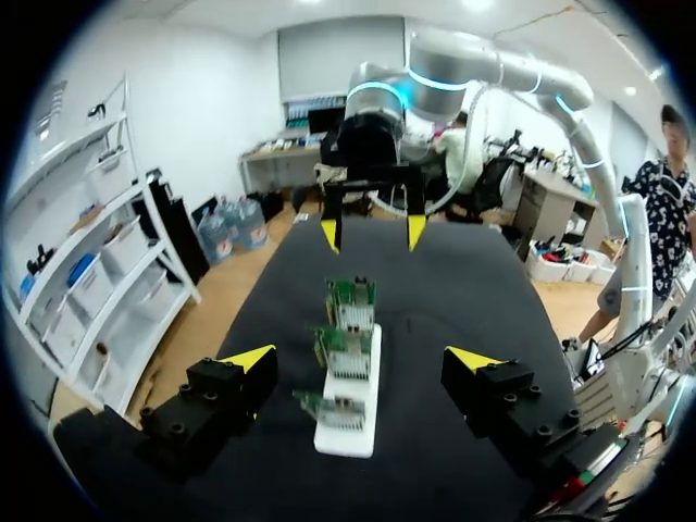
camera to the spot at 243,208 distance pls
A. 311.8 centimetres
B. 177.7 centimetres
B. 177.7 centimetres

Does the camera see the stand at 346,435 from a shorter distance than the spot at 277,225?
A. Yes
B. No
A. Yes

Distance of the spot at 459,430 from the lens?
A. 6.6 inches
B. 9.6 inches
B. 9.6 inches

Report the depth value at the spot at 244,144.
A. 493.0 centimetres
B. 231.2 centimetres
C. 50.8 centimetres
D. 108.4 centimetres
B. 231.2 centimetres

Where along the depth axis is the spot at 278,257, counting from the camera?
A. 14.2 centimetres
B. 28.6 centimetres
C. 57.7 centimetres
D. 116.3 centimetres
C. 57.7 centimetres

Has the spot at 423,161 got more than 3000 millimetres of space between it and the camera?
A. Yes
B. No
B. No

